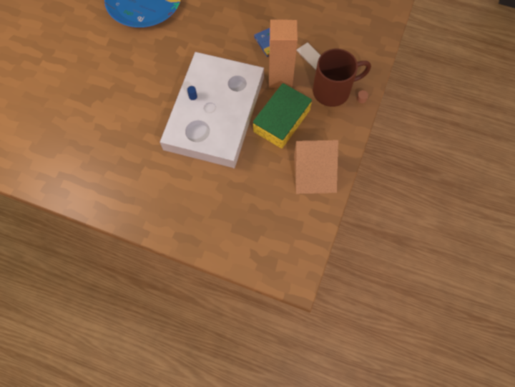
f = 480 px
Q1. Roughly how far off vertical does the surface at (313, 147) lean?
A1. roughly 51°

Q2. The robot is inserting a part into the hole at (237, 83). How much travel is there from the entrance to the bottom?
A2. roughly 0.020 m

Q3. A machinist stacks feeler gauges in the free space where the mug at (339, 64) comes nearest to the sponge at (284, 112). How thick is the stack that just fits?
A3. roughly 0.025 m

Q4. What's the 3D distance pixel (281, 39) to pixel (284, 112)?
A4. roughly 0.137 m

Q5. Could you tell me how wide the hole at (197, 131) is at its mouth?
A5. roughly 0.047 m

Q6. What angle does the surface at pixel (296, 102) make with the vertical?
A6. roughly 90°

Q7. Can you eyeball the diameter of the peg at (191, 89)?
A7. roughly 0.017 m

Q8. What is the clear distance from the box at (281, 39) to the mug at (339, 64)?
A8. roughly 0.042 m

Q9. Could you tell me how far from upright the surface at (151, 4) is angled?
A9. roughly 90°

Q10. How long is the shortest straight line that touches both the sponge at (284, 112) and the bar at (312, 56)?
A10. roughly 0.083 m

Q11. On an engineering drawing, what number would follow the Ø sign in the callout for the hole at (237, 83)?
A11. roughly 0.037 m

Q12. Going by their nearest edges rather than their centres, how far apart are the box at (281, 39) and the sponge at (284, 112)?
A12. roughly 0.014 m

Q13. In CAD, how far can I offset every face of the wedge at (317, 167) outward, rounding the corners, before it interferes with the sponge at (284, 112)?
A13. roughly 0.027 m

